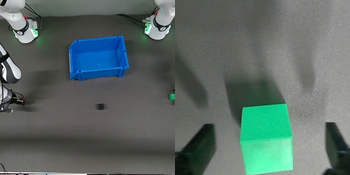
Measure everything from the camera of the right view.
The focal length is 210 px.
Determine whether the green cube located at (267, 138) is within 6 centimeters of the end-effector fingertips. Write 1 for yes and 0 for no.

1

